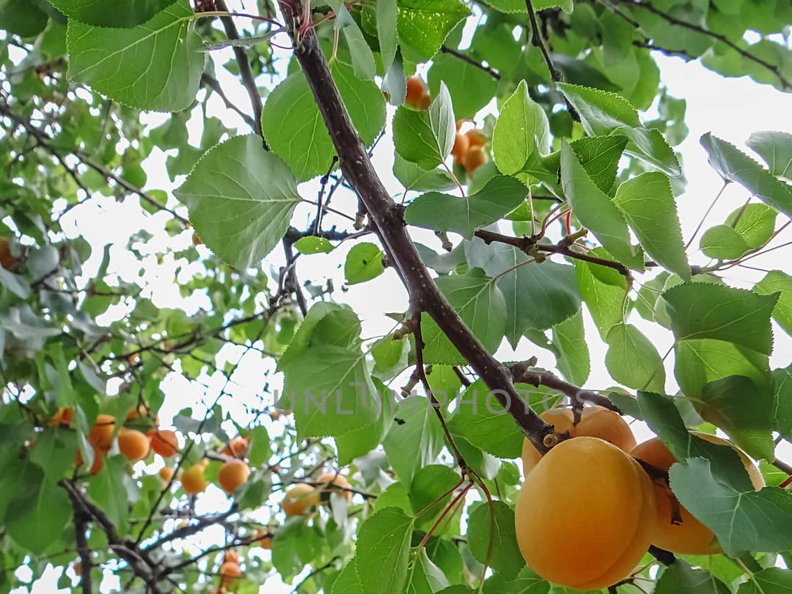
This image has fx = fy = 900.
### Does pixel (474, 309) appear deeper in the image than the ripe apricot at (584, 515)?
Yes

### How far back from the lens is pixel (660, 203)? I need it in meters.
About 0.253 meters from the camera.

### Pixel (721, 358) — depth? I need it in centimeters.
Depth: 28.9 centimeters.

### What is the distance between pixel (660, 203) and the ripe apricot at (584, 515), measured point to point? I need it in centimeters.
9.2 centimeters

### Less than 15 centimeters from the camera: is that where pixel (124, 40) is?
No

